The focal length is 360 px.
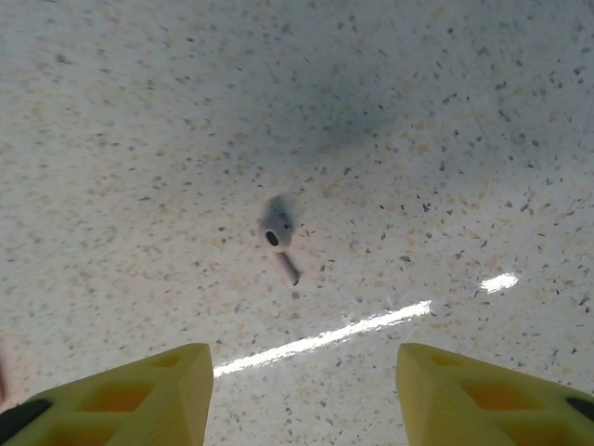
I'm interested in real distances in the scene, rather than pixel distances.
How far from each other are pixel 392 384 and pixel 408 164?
9.9 centimetres

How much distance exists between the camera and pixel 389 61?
13.4 cm

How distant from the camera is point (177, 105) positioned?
0.151m

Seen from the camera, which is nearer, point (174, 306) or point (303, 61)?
point (303, 61)

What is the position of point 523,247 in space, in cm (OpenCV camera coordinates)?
(8.9, 0.8, 14.2)

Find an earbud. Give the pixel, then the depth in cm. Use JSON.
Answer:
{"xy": [276, 234], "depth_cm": 14.2}

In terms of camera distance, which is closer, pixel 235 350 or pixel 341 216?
pixel 341 216

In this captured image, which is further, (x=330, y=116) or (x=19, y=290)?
(x=19, y=290)

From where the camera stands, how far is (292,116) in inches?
5.70

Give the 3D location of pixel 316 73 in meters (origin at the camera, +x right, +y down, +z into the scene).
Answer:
(0.007, -0.059, 0.139)

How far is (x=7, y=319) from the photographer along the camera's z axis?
7.64 inches

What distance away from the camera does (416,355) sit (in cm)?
8.1

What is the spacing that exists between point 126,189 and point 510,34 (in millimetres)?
165

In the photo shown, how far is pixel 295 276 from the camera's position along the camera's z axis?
0.159 m

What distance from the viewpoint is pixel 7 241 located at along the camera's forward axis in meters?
0.182

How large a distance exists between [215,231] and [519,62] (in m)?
0.134

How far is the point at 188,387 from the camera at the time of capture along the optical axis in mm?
76

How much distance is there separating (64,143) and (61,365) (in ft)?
0.393
